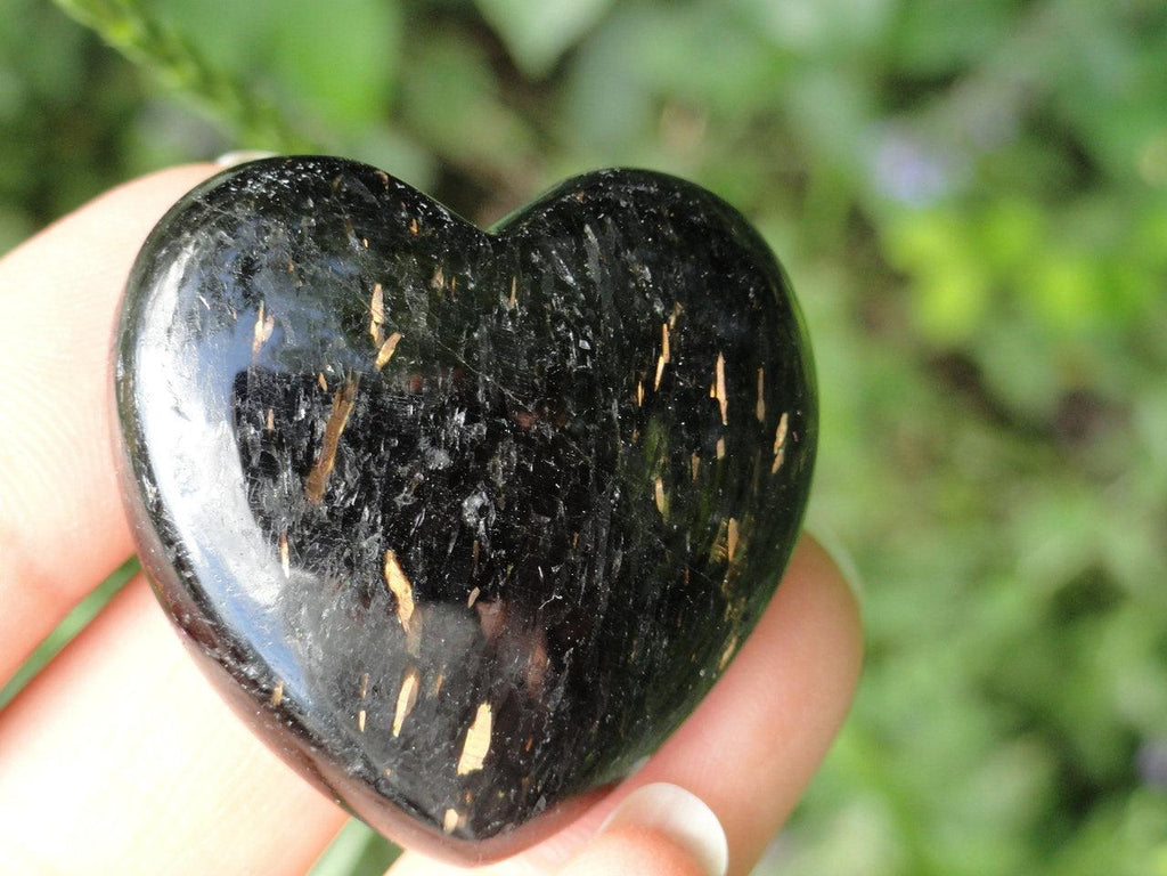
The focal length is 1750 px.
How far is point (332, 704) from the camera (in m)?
0.111
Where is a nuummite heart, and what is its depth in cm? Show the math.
Location: (459, 479)
Edges: (115, 350), (775, 584)
Span in the image = √((775 − 115)² + (584 − 350)²) = 700 px
True span ≈ 4.5 cm
Distance = focal length × true span / span in the image = 1750 × 4.5 / 700 = 11.2 cm
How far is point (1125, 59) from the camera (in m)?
0.163
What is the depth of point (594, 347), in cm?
11.5
